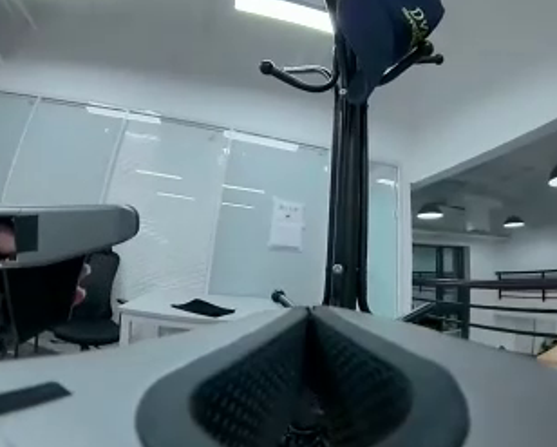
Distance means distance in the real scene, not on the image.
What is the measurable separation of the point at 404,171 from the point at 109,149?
340.4cm

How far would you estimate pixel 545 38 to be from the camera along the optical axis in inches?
50.95

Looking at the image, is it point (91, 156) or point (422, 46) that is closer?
point (422, 46)

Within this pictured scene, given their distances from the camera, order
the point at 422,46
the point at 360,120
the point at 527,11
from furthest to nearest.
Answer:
the point at 527,11 > the point at 360,120 > the point at 422,46

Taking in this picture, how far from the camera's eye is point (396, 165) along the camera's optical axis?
312.8 cm

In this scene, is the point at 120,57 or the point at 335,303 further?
the point at 120,57

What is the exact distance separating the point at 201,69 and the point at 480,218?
5.64 m

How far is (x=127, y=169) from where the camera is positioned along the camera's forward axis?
2.62 metres

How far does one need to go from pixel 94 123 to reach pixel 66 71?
93.4 centimetres

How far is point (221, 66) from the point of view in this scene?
9.391 ft

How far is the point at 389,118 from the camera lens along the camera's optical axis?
3178 millimetres

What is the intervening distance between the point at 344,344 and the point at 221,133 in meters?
2.97

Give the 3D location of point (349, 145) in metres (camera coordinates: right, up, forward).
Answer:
(0.099, 0.107, 0.358)

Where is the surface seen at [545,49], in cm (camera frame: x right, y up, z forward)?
(221.0, 133.9, 133.2)

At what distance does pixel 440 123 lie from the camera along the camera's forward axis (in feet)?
8.81

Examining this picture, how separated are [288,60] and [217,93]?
0.94 m

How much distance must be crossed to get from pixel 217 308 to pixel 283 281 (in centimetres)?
94.7

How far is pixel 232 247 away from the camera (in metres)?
2.67

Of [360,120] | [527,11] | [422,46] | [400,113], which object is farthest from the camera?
[400,113]

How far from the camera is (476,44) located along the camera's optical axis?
1.93m

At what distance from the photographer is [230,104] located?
2.85m

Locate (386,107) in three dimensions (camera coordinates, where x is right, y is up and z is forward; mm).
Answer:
(1409, 1491, 3170)

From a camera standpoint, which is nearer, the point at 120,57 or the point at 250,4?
the point at 250,4
